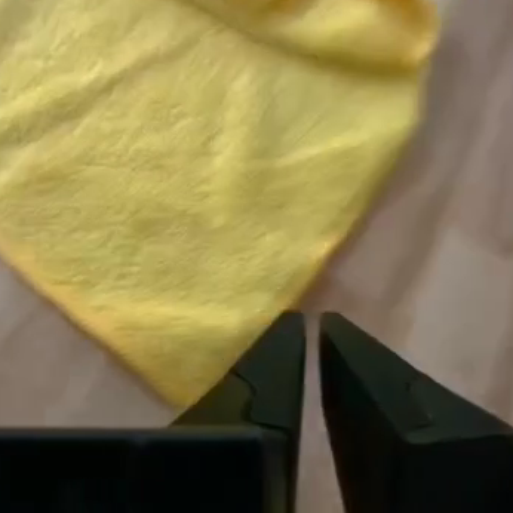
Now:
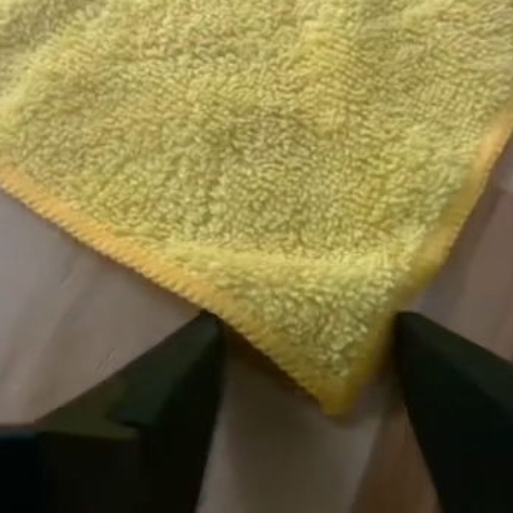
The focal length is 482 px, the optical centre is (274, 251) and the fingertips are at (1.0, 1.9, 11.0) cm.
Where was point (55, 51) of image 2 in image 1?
[39, 151]
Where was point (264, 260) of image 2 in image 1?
[157, 308]
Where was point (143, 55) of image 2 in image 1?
[99, 162]
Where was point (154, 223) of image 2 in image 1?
[86, 276]
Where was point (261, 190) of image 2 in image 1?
[165, 261]
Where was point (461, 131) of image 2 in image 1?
[307, 237]
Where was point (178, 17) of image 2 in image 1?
[129, 140]
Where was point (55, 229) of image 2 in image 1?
[14, 274]
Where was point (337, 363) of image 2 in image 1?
[190, 382]
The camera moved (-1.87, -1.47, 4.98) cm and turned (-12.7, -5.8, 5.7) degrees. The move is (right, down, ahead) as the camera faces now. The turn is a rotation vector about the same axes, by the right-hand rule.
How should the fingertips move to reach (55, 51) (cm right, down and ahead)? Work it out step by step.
Match in image 1: (39, 151)
Lens distortion: small, but the parallax is too slight for a reliable depth
Estimated depth ≈ 12.3 cm
Right of the camera = (x − centre x) × depth ÷ focal length = (55 − 274) × 12.3 ÷ 482 = -5.6 cm
Down from the camera = (y − centre y) × depth ÷ focal length = (51 − 251) × 12.3 ÷ 482 = -5.1 cm
Offset = (right, down, depth) − fingertips = (-5.6, -5.1, 12.3) − (1.0, 1.9, 11.0) = (-6.6, -7.0, 1.3) cm
Between the fingers? no
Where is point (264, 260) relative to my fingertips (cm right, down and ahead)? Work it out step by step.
Match in image 1: (157, 308)
Lens distortion: small
Without the rotation = (157, 308) rotated by (12.7, 5.8, -5.7) degrees = (209, 209)
Shift in x = 209 − 264 = -55 px
Pixels from centre = 209 − 274 = -65 px
Depth = (focal length × move right − pixels from centre × move ahead) ÷ shift = (482 × (-1.87) − (-65) × 4.98) ÷ (-55) = (-901.34 − (-323.7)) ÷ (-55) = -577.64 ÷ (-55) = 10.5 cm
Right of the camera = (x − centre x) × depth ÷ focal length = (264 − 274) × 10.5 ÷ 482 = -0.2 cm
Down from the camera = (y − centre y) × depth ÷ focal length = (260 − 251) × 10.5 ÷ 482 = 0.2 cm
Offset = (right, down, depth) − fingertips = (-0.2, 0.2, 10.5) − (1.0, 1.9, 11.0) = (-1.2, -1.7, -0.5) cm
Between the fingers? maybe
